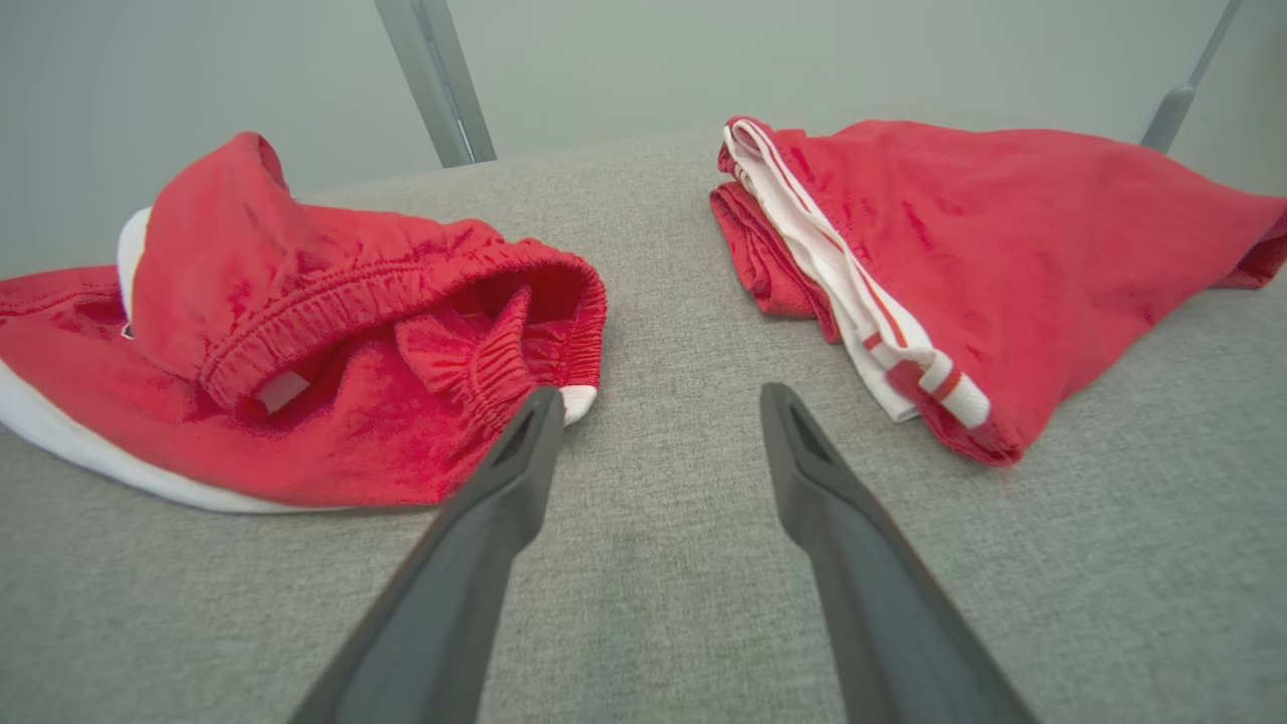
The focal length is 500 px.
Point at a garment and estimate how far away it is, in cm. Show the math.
Pixel: (350, 335)
Endpoints: (233, 510), (345, 210)
Size in the image = sqrt((345 - 233)^2 + (510 - 210)^2) = 320 px
Physical size: about 10.6 cm
Distance = focal length * physical size / size in the image = 500 * 10.6 / 320 = 16.6 cm
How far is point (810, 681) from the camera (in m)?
0.111
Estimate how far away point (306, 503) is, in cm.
14.3
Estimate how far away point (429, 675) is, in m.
0.056
